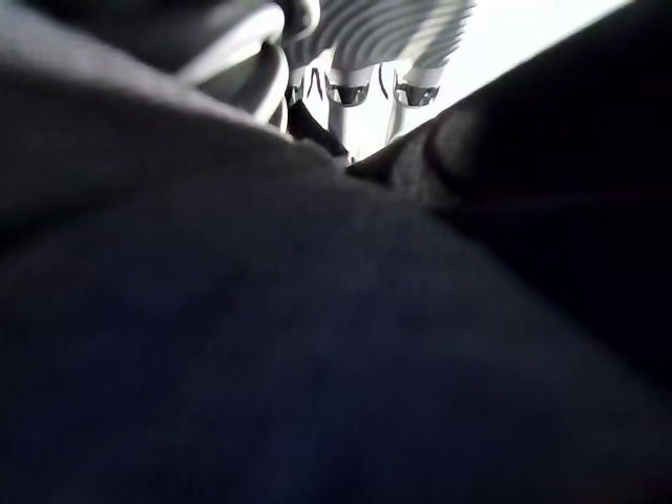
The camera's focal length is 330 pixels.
Estimate how far from the lens pixel (613, 360) is. Answer in inches. No need to be exact. Answer in a sentence. From the viewpoint of this photo, pixel (613, 360) is 2 in away.
distance from camera to pixel (57, 30) in inches? No need to be exact. Answer in a sentence. Pixel (57, 30) has a depth from the camera of 2 in.
How far from the camera would you say pixel (320, 43) is in inches? No need to be exact. Answer in a sentence. By my estimate, pixel (320, 43) is 5 in from the camera.
between pixel (363, 50) and pixel (163, 278) which is further from camera
Answer in a sentence. Of pixel (363, 50) and pixel (163, 278), the one with the larger depth is pixel (363, 50).
does pixel (532, 205) sit further than 1.7 in away from the lens
Reply YES or NO. YES.
What is the depth value of pixel (369, 210) in inches? No need to be exact. Answer in a sentence. The range from the camera to pixel (369, 210) is 3 in.
